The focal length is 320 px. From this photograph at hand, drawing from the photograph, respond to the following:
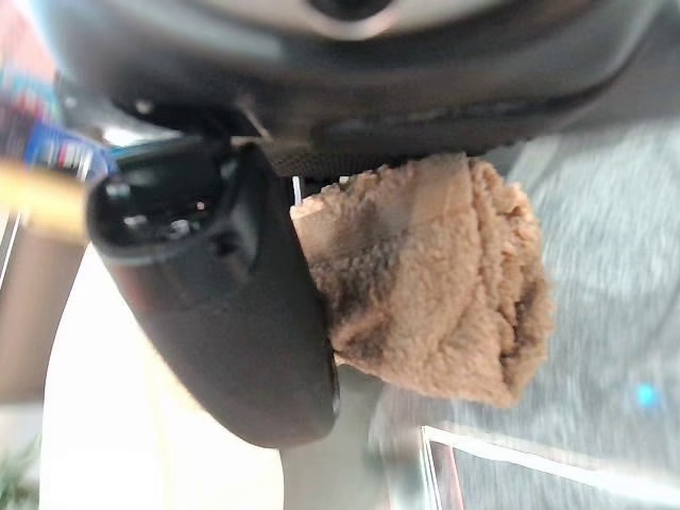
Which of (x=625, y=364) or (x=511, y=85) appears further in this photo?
(x=625, y=364)

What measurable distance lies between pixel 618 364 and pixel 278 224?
0.459m

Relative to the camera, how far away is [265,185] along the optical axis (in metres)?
0.062

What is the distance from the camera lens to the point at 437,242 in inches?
2.82

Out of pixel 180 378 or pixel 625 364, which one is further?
pixel 625 364

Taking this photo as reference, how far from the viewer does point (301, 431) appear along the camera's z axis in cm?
8.8

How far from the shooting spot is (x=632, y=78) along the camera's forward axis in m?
0.111

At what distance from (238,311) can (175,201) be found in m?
0.023

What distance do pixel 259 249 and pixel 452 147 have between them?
0.142ft

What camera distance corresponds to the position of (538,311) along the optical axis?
0.256 ft

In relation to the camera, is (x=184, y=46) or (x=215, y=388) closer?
(x=184, y=46)

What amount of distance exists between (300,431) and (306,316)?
37 millimetres

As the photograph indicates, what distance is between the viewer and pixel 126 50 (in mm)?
44

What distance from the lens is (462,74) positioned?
4.8cm

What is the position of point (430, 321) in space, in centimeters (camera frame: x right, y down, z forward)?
(2.1, 1.3, 7.4)

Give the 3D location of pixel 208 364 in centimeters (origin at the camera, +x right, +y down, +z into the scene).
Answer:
(-2.8, 2.1, 6.8)

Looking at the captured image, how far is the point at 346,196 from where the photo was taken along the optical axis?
3.04 inches

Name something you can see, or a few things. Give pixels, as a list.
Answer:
- cloth (437, 275)
